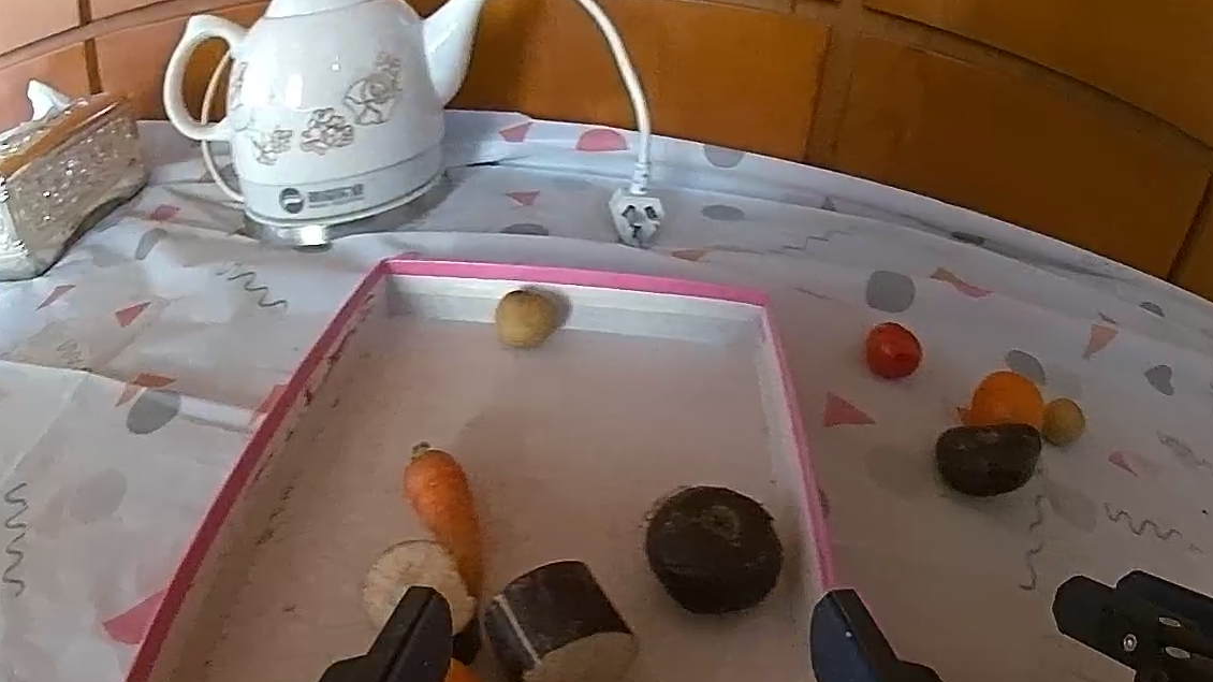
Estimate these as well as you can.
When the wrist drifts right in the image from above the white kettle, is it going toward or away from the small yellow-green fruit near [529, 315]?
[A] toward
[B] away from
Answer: A
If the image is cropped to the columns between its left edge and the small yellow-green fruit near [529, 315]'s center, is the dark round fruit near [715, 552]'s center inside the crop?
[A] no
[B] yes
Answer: A
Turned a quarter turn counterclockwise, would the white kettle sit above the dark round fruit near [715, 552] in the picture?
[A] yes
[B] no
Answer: B
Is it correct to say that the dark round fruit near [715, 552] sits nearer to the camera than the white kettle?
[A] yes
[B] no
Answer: A
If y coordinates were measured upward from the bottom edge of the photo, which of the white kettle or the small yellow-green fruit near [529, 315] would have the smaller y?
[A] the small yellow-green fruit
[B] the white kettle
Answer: A
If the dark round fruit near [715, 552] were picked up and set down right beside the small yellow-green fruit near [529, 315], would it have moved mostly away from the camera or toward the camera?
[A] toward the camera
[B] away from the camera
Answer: B
